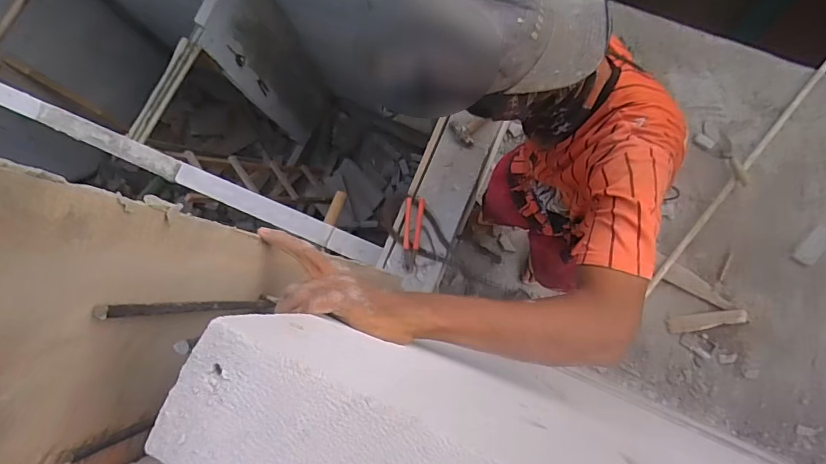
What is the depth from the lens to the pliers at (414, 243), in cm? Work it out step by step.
Edges: (418, 199), (411, 272)
Physical span across the view ≈ 22.4 cm
Span in pixels = √((418 − 411)² + (272 − 199)²) = 73 px
Focal length ≈ 480 px
Distance = focal length × physical span ÷ span in pixels = 480 × 22.4 ÷ 73 = 147.3 cm
